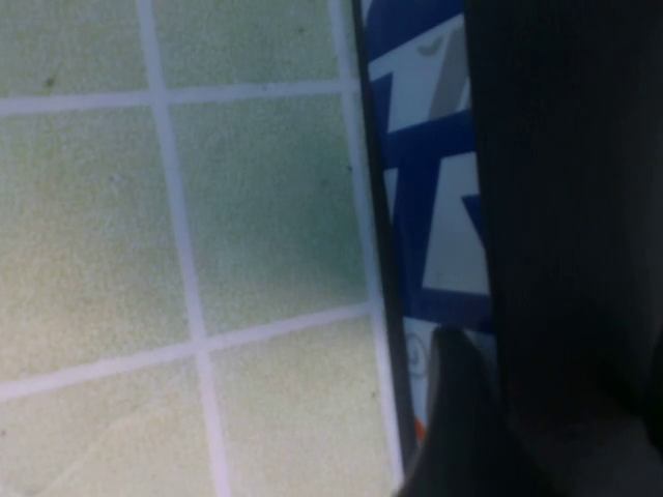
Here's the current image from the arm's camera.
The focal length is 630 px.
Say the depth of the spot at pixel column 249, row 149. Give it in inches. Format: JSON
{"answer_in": 4.9}
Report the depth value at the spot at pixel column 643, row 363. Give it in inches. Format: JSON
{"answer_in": 4.7}
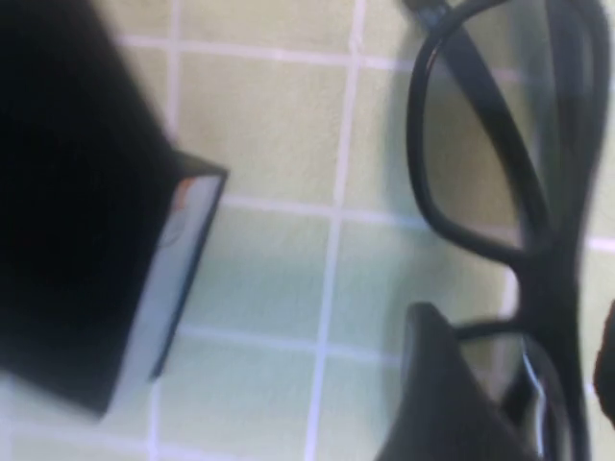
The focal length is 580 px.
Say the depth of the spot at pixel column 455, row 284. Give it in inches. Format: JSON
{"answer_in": 6.2}
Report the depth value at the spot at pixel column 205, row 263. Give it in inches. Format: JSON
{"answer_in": 6.7}
